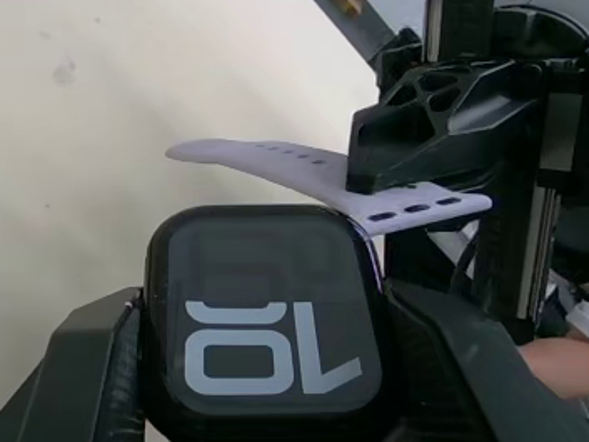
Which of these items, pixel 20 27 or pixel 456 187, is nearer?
pixel 456 187

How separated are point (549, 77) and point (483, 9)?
2.4cm

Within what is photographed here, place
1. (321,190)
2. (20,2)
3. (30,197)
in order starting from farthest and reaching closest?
(20,2), (30,197), (321,190)

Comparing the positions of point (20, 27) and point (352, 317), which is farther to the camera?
point (20, 27)

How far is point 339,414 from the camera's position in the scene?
8.2cm

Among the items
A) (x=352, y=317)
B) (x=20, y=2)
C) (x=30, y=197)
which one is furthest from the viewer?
(x=20, y=2)

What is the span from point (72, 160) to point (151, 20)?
0.128m

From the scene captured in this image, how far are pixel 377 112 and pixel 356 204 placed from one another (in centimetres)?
3.3

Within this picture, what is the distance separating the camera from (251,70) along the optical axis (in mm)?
407

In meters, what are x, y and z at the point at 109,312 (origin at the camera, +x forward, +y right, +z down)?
(0.088, -0.026, 0.013)

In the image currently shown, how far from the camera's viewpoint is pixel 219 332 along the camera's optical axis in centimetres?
8.8

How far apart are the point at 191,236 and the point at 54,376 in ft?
0.115

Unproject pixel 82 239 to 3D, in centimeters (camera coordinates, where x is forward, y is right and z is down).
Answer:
(22.4, -7.4, 0.6)

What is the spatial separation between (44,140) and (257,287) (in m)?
0.169

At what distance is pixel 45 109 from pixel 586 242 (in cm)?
23.9

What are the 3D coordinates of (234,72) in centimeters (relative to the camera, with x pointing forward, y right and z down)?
(38.6, -3.6, -8.6)

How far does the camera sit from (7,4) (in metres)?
0.257

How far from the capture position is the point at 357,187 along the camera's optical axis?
13.4cm

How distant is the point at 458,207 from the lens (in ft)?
0.445

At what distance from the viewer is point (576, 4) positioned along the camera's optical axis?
189mm

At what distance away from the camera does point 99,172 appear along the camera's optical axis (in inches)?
9.83

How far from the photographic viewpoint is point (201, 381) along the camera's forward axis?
8.3cm

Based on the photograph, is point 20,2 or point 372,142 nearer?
point 372,142
